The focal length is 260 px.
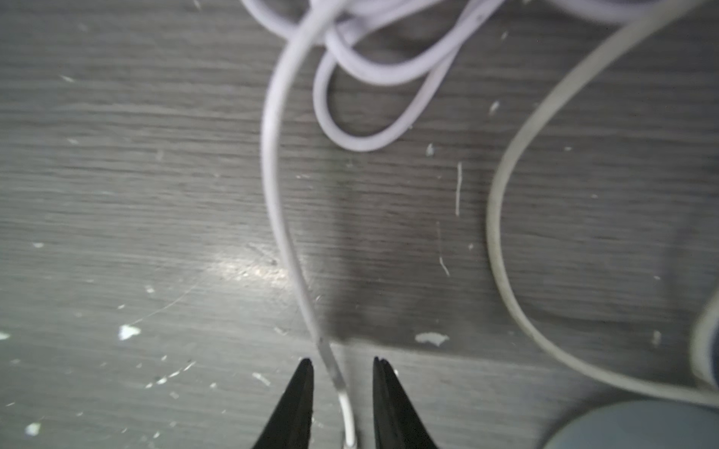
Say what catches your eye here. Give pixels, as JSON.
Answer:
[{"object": "thin white charging cable", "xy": [272, 173]}]

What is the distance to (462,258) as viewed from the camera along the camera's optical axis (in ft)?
0.300

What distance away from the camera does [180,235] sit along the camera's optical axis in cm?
9.5

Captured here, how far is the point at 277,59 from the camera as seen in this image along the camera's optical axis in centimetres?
7.7

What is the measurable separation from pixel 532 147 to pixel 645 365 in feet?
0.296

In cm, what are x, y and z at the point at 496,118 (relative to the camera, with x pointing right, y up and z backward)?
(4.0, 2.9, -7.8)

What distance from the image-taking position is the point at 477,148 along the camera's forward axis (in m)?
0.081

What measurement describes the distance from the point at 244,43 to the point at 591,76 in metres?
0.100

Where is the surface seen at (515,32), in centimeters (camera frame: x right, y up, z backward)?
(4.2, 4.9, -7.2)

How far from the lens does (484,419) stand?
0.112 metres

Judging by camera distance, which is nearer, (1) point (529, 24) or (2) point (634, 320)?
(1) point (529, 24)

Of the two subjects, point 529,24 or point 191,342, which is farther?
point 191,342

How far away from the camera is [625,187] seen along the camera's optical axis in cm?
8.2

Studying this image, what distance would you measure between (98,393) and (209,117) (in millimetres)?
148

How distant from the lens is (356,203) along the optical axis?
3.46 inches

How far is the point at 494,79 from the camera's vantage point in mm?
75

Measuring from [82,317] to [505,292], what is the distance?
0.181 meters

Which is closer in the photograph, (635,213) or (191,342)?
(635,213)
